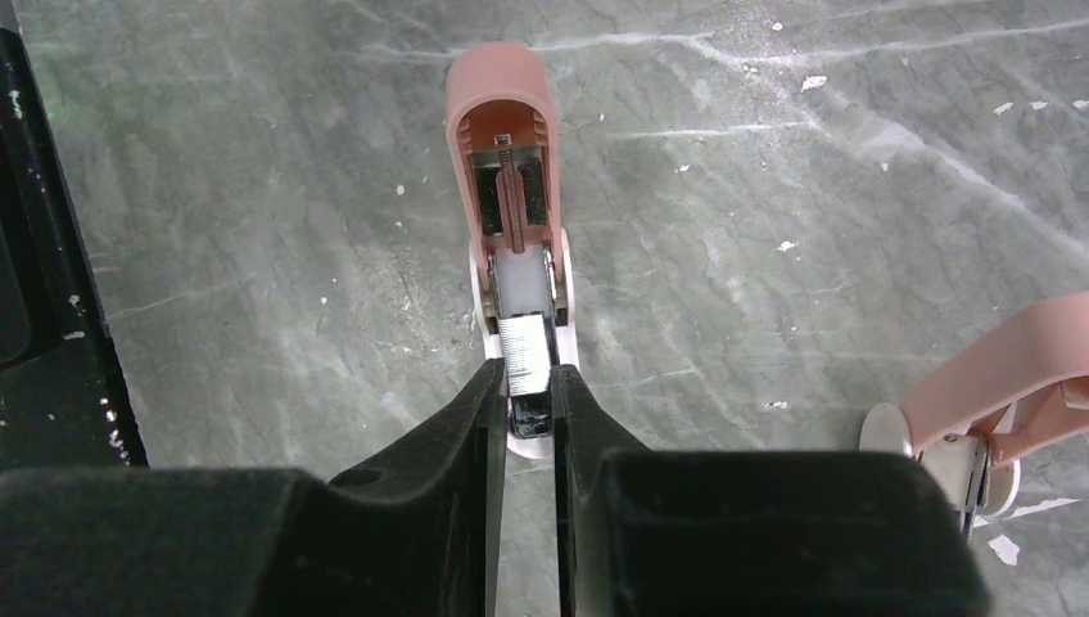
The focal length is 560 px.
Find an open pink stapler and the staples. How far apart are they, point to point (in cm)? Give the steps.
Open pink stapler: at (504, 127), depth ≈ 11.9 cm
Staples: at (525, 351), depth ≈ 15.2 cm
Gap across the image ≈ 5.0 cm
Depth gap = 15.2 − 11.9 = 3.3 cm
Straight-line distance = √(gap across the image² + depth gap²) = √(5.0² + 3.3²) = 6.0 cm
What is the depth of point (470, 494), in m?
0.078
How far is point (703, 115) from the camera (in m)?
0.168
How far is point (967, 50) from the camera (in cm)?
15.8
